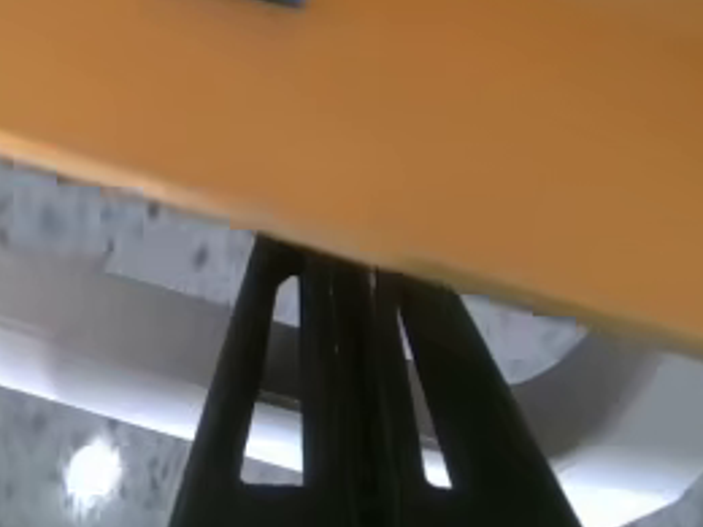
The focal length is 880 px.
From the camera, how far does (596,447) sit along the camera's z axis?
0.416 feet

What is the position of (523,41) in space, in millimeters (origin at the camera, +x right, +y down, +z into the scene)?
(20, -27, 108)

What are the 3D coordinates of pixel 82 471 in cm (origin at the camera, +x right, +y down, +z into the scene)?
(-5.4, 4.2, 17.2)

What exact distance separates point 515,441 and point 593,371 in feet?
0.135

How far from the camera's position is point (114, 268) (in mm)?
144

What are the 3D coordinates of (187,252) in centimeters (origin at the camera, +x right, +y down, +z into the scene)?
(-2.7, -0.2, 14.1)

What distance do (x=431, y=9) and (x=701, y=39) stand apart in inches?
1.79

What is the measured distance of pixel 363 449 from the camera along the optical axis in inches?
3.51

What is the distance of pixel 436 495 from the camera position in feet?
0.280

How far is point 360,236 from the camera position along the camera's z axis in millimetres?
65

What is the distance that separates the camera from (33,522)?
0.182m

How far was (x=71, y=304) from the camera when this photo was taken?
0.121 meters

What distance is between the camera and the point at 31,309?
0.388 feet

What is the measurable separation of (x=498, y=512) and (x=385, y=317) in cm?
2.7

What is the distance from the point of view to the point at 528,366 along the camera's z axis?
0.494 feet

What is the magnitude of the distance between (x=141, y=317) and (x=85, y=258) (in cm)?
2.5
